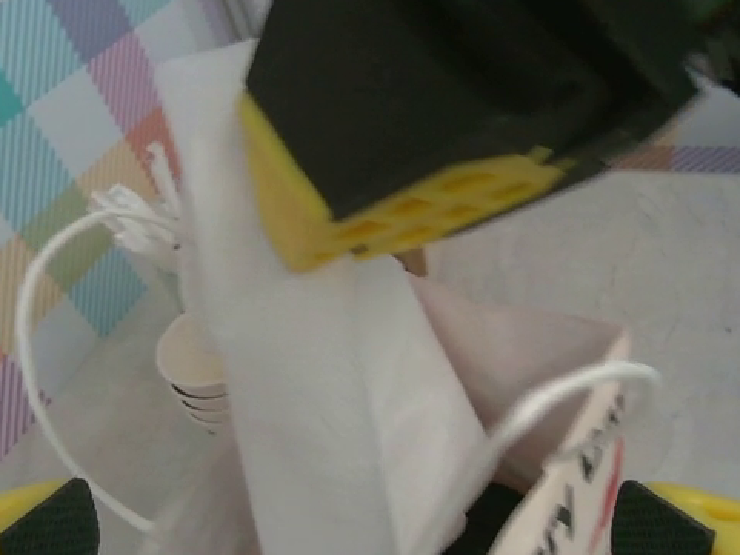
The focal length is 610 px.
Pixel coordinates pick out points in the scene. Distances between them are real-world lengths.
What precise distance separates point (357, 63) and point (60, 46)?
640mm

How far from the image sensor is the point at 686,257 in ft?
1.946

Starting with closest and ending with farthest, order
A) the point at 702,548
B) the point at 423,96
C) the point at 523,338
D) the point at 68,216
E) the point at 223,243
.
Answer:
the point at 702,548 < the point at 423,96 < the point at 223,243 < the point at 523,338 < the point at 68,216

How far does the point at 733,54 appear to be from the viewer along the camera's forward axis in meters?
0.108

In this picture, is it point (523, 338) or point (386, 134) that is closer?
point (386, 134)

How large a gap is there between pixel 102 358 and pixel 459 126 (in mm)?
672

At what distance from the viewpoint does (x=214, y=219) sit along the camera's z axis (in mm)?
134

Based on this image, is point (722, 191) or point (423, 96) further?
point (722, 191)

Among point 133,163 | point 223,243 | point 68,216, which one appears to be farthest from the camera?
point 133,163

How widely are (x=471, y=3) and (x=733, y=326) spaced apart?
0.530 meters

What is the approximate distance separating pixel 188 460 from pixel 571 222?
1.522 feet

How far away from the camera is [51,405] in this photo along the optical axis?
636 mm

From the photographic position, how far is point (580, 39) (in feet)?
0.308

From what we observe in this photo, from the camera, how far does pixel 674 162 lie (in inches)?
29.76

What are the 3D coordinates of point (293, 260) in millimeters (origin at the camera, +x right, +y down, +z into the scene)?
(-16, -4, 129)

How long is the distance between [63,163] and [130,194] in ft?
0.641

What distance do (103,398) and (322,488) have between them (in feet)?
1.858

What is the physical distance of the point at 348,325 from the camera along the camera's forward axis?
0.135 m

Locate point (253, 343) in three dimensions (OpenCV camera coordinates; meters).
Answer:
(-0.026, 0.015, 0.133)

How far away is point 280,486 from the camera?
0.443 ft

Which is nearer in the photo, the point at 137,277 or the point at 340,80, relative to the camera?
the point at 340,80

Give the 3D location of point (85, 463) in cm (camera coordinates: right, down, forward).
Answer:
(-27.5, 18.0, 56.9)

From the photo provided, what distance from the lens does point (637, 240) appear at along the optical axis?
0.623 meters
